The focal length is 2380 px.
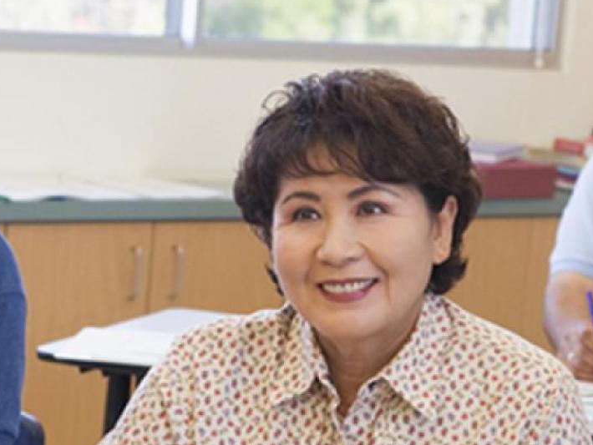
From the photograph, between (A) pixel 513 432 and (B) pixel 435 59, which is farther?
(B) pixel 435 59

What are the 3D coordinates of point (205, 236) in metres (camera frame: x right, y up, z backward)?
(-0.24, -0.04, -6.40)

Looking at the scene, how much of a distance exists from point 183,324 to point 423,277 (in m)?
1.83

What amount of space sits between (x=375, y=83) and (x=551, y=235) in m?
4.29

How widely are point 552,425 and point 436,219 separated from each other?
0.36m

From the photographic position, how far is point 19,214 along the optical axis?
19.2 feet

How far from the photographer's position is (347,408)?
3.11 metres

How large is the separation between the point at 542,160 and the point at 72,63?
1799 millimetres

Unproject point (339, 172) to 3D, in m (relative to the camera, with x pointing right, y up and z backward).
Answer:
(0.05, 0.06, -3.04)

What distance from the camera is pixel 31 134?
6.54 m

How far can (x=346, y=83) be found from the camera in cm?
310

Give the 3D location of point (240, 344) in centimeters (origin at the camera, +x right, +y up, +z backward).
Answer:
(-7, -16, -316)

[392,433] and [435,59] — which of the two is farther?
[435,59]

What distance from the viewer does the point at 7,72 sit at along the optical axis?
643 cm

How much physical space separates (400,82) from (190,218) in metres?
3.24

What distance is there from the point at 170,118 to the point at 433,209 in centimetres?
381

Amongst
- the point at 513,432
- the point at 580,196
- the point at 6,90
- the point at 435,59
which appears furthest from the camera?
the point at 435,59

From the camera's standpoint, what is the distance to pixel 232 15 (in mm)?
7110

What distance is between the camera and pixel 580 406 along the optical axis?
120 inches

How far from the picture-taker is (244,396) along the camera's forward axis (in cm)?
309

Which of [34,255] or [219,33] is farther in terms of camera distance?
[219,33]

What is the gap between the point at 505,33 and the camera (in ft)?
26.3

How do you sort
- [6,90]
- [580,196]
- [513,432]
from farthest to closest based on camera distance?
[6,90]
[580,196]
[513,432]
